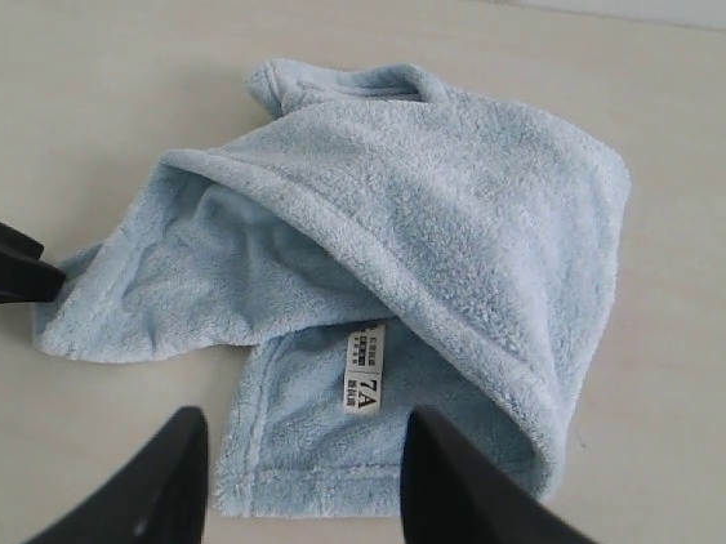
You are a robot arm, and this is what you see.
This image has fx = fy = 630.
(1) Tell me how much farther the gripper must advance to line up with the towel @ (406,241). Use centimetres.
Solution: 22 centimetres
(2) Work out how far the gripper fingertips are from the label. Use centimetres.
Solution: 25 centimetres
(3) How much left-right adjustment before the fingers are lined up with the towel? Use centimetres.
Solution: 5 centimetres to the right
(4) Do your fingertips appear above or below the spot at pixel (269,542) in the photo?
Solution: above
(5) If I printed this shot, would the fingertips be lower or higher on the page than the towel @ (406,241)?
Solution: lower
